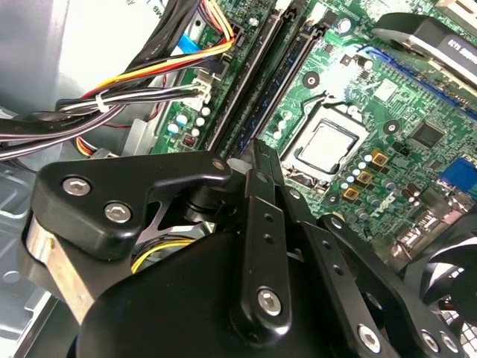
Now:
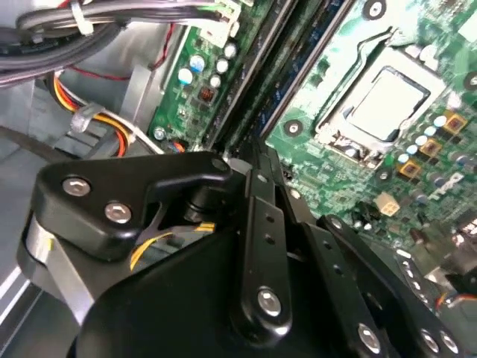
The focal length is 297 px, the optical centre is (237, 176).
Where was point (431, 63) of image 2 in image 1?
[357, 116]
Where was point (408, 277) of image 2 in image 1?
hidden
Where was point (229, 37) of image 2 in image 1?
[204, 104]
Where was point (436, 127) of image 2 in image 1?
[366, 162]
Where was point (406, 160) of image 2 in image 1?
[347, 187]
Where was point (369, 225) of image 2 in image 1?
hidden
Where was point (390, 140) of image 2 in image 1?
[333, 172]
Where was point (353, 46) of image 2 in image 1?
[298, 105]
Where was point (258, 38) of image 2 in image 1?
[227, 101]
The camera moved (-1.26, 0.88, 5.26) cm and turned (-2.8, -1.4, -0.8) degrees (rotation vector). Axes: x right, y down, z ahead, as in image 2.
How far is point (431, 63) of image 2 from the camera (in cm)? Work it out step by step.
In image 1: (357, 116)
Lens distortion: small
With the camera's turn undone = (357, 116) rotated by (2.8, 1.4, 0.8) degrees = (368, 102)
Shift in x = 368 − 431 = -63 px
Pixels from centre = 368 − 237 = 131 px
Depth = (focal length × move right − pixels from centre × move ahead) / shift = (297 × (-1.26) − 131 × 5.26) / (-63) = (-374.22 − 689.06) / (-63) = -1063.28 / (-63) = 16.9 cm
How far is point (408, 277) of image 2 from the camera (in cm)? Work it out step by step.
In image 1: hidden, so can't triangulate
Depth by eye ≈ 23.6 cm
